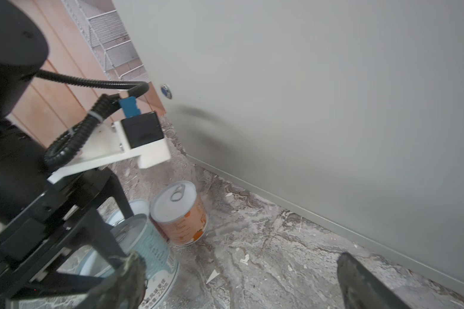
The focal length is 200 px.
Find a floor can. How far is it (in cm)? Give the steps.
Pixel: (178, 212)
Edge pixels: (163, 190), (201, 236)
Size in pixels = sqrt((201 - 163)^2 + (236 - 190)^2) = 60 px
Actual size: about 9.4 cm
Distance = focal length * actual size / size in pixels = 200 * 9.4 / 60 = 31.3 cm
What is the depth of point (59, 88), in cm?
56.8
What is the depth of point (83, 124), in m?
0.160
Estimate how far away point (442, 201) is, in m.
0.159
